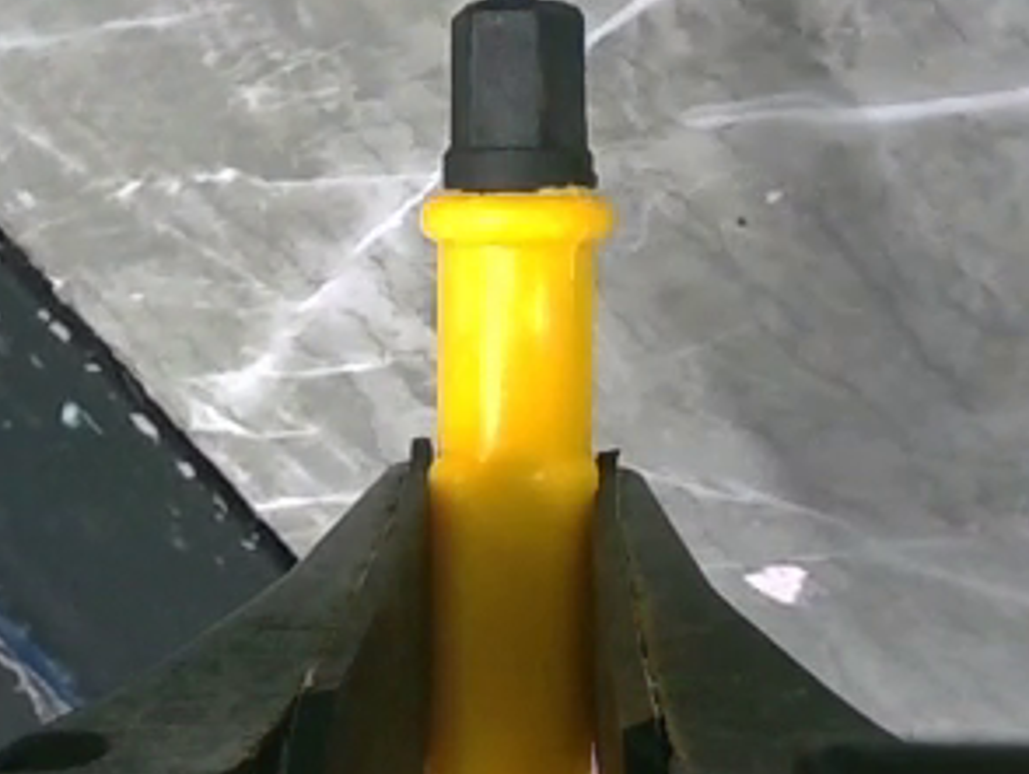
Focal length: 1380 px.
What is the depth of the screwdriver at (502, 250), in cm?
14.1
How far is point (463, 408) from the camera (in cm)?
13.6
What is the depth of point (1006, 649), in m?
0.22
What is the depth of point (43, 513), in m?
0.25
